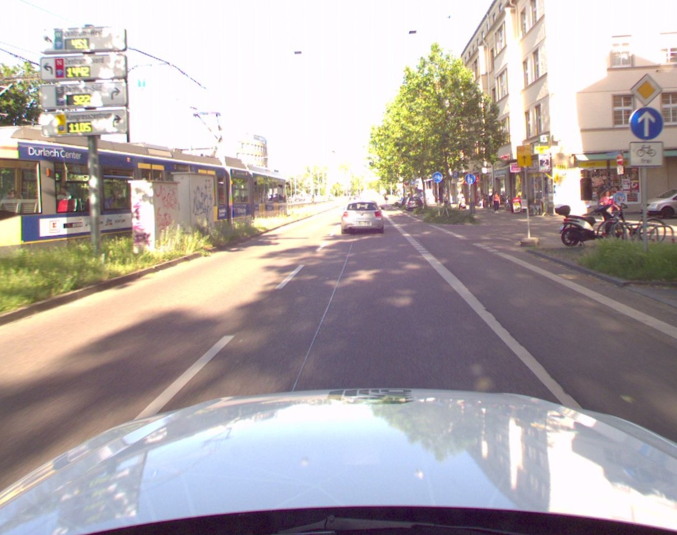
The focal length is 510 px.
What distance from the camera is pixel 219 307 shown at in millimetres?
7311

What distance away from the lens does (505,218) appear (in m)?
30.9

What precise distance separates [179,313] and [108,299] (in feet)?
5.77

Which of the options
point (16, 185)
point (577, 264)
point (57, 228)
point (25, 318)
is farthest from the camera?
point (57, 228)

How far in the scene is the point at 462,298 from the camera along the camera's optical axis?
754cm

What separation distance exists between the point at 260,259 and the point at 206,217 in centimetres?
387

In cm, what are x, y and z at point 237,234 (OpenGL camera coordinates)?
(-357, 124, -1855)

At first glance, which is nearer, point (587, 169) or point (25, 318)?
point (25, 318)

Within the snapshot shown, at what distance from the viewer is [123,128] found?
10.7m

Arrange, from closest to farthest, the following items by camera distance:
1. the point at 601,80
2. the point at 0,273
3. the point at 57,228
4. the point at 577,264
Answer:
the point at 0,273, the point at 577,264, the point at 57,228, the point at 601,80

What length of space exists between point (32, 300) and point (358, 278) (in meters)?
5.07

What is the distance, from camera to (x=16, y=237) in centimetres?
1193

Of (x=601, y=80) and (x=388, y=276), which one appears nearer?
(x=388, y=276)

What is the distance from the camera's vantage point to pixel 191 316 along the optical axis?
268 inches

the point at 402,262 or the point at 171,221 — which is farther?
the point at 171,221

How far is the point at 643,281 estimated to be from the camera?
810 cm

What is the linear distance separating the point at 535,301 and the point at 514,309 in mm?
671

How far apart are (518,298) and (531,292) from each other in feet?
1.50

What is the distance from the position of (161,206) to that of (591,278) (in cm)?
960

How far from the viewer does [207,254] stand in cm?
1393

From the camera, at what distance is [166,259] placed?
467 inches

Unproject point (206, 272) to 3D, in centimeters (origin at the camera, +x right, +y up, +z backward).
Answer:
(-267, -5, -1076)

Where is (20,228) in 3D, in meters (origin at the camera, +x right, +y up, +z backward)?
(-7.15, 0.93, -11.99)
